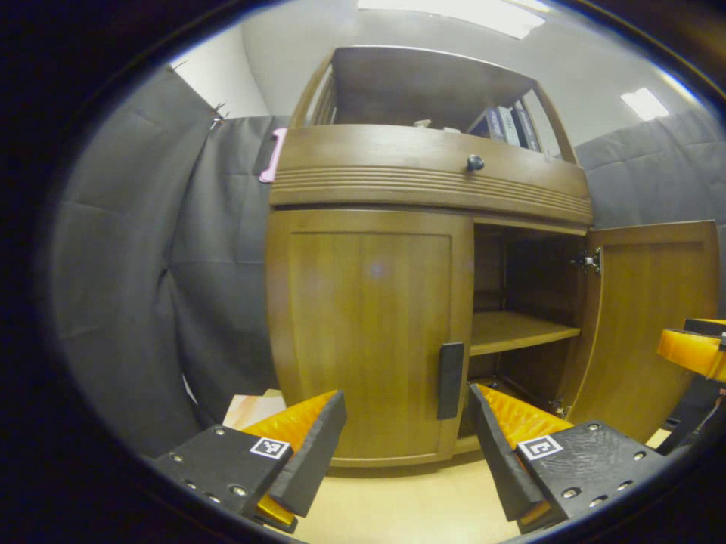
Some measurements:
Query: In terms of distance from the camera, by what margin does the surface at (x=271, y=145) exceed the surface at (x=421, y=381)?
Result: 62.9 centimeters
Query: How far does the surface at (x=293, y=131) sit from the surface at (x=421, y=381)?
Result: 49.1 centimeters
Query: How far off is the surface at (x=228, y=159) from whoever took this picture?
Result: 87.6 centimeters
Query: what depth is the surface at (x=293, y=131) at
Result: 32.3 centimeters
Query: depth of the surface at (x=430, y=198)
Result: 31.7 centimeters
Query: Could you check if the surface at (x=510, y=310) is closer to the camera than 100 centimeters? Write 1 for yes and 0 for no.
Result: 1
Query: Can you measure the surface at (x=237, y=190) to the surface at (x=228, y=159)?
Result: 22.1 centimeters
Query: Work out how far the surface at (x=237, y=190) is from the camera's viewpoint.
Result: 87.2 centimeters
